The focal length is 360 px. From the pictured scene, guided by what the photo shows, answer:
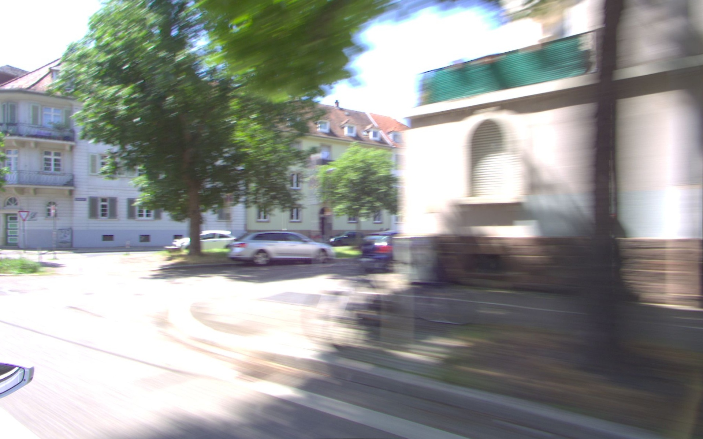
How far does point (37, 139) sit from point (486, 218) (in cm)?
3238

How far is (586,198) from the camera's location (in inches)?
129

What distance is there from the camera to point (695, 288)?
6080 mm

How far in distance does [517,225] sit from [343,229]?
33230 millimetres

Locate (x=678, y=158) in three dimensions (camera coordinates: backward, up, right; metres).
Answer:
(-6.28, 1.15, 5.71)

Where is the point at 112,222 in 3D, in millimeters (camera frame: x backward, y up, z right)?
(-29208, 290, -19477)

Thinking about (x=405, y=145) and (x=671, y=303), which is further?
(x=405, y=145)

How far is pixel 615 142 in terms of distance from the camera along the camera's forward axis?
3.10 meters

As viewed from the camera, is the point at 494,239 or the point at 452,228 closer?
the point at 494,239

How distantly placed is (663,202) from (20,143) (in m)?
36.2

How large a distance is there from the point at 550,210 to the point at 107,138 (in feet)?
50.4

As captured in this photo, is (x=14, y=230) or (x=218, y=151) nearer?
(x=218, y=151)

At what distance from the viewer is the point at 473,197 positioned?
325 inches

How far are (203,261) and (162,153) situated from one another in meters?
4.73

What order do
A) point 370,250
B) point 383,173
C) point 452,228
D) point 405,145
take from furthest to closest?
1. point 383,173
2. point 370,250
3. point 405,145
4. point 452,228

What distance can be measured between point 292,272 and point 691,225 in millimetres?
10484

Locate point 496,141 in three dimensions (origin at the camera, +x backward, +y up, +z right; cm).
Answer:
(-798, 180, 321)

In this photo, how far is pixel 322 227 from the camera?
40.5 m

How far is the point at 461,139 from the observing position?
27.0 ft

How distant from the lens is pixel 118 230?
96.5 feet

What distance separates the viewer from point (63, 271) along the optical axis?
13337 millimetres

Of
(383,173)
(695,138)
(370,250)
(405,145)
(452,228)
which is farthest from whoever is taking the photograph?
(383,173)

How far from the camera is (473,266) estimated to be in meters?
8.17
